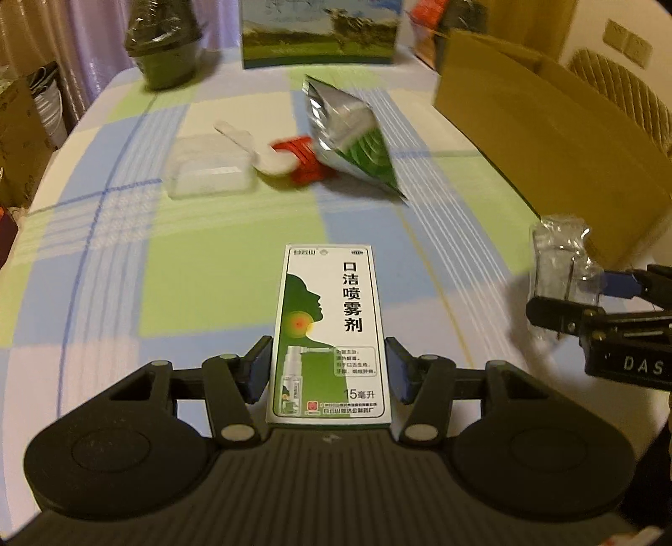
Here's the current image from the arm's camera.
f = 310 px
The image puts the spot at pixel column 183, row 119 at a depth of 343 millimetres.
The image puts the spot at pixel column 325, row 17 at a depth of 393 millimetres.
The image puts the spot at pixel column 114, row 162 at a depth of 291 millimetres.
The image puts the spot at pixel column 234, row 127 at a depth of 332 millimetres.
